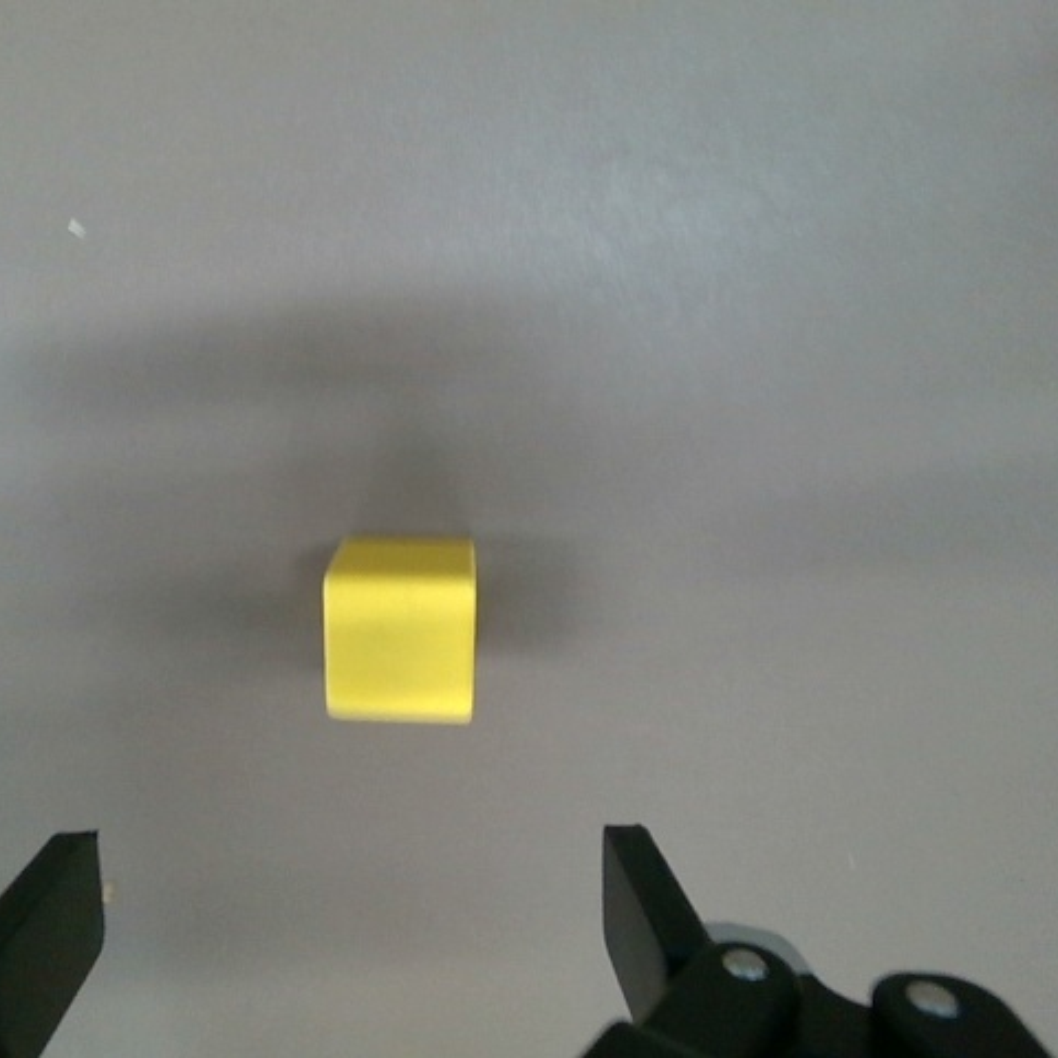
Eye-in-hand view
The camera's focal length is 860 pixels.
For the yellow block, the width is 49 millimetres.
